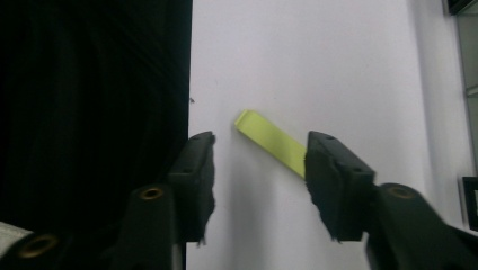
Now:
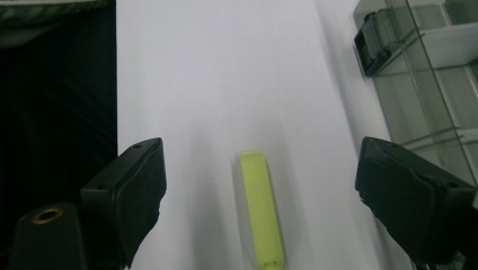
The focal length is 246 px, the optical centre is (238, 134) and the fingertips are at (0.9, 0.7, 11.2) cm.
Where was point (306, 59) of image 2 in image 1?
out of view
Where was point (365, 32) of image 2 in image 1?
out of view
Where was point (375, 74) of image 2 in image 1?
[459, 13]
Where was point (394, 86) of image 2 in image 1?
[475, 25]
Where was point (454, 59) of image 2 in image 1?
out of view
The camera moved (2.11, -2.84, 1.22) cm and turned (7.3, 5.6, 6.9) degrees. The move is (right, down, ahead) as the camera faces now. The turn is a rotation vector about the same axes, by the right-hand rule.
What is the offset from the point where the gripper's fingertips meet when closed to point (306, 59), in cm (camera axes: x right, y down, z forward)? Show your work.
In image 1: out of view, so can't triangulate
Depth ≈ 15.3 cm
Right of the camera = (x - centre x) * depth / focal length = (306 - 238) * 15.3 / 246 = 4.2 cm
Down from the camera = (y - centre y) * depth / focal length = (59 - 134) * 15.3 / 246 = -4.7 cm
From the fingertips = (right, down, depth) - fingertips = (4.2, -4.7, 15.3) - (0.9, 0.7, 11.2) = (3.3, -5.4, 4.1) cm
Between the fingers? no
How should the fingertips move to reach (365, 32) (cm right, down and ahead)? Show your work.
In image 1: out of view, so can't triangulate
Depth ≈ 13.4 cm
Right of the camera ≈ 7.0 cm
Down from the camera ≈ -5.7 cm
From the fingertips = (right, down, depth) - fingertips = (7.0, -5.7, 13.4) - (0.9, 0.7, 11.2) = (6.1, -6.4, 2.2) cm
Between the fingers? no
